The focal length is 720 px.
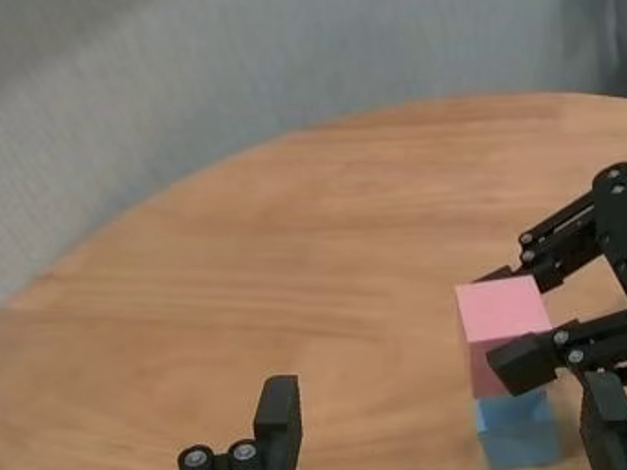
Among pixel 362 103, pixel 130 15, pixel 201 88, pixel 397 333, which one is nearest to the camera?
pixel 397 333

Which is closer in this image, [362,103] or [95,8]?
[95,8]

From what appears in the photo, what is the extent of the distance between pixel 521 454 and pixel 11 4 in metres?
0.413

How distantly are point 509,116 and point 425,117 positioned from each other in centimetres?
6.4

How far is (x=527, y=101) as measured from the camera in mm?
491

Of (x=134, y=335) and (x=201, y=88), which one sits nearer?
(x=134, y=335)

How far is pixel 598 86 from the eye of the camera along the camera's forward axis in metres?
1.308

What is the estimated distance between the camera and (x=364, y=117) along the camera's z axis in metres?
0.546

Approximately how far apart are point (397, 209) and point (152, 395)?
0.179m

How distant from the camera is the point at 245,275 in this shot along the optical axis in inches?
17.72

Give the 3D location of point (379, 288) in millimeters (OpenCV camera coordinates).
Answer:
(37, 29, 402)

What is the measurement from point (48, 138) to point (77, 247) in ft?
0.265

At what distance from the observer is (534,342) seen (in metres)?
0.235

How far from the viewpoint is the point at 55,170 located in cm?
52.4

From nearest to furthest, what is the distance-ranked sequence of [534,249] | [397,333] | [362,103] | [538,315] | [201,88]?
[538,315]
[534,249]
[397,333]
[201,88]
[362,103]

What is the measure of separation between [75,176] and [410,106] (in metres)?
0.249

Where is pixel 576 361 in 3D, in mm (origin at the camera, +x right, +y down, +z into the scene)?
(83, 40, 220)

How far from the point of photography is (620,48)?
1.358 m

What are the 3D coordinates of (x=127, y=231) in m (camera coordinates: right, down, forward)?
(-0.132, -0.003, 0.534)

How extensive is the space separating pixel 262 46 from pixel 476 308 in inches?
17.68

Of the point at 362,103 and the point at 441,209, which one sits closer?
the point at 441,209

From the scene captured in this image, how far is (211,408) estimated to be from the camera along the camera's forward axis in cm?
37.8

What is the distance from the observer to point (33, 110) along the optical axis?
1.650 feet
